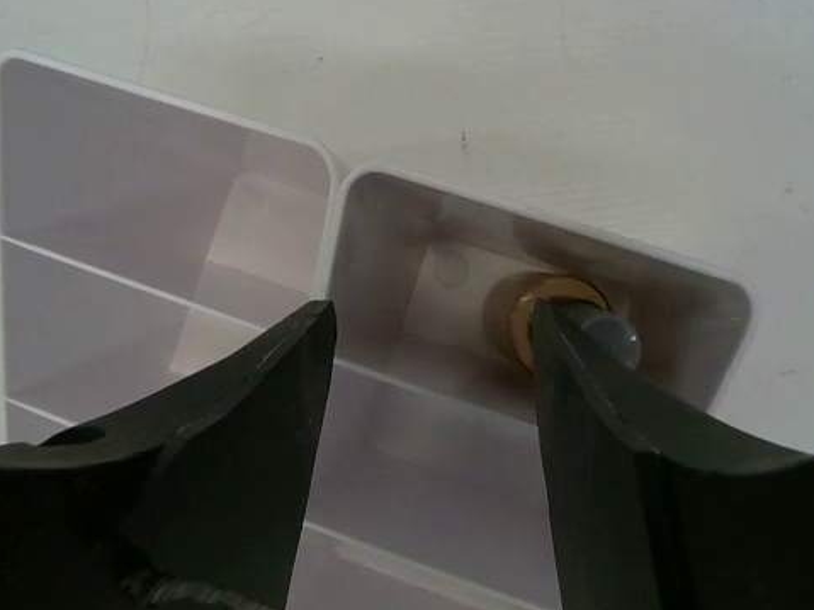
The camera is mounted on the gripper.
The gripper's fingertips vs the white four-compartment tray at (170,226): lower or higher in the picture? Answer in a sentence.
The gripper's fingertips are lower in the picture.
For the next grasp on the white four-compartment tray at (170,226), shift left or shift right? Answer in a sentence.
To reach the white four-compartment tray at (170,226), the hand has to go left.
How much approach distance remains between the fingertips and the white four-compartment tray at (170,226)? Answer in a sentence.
For the fingertips to be even with the white four-compartment tray at (170,226), the arm must advance 8.7 cm.
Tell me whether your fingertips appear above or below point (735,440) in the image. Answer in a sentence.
The fingertips appear above point (735,440) in the image.
